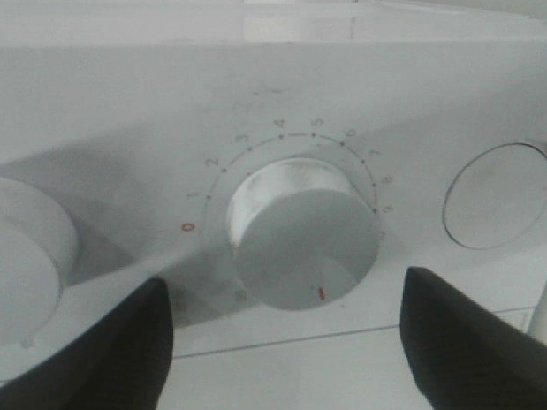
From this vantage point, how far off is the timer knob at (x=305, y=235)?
The timer knob at (x=305, y=235) sits about 10.6 centimeters away.
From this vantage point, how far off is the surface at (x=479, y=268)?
The surface at (x=479, y=268) sits about 14.6 centimeters away.
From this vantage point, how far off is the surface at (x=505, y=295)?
The surface at (x=505, y=295) sits about 15.5 centimeters away.
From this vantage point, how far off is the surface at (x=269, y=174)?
The surface at (x=269, y=174) sits about 10.8 centimeters away.
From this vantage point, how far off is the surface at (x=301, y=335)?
The surface at (x=301, y=335) sits about 14.4 centimeters away.
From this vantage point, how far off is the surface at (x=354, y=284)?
The surface at (x=354, y=284) sits about 11.7 centimeters away.
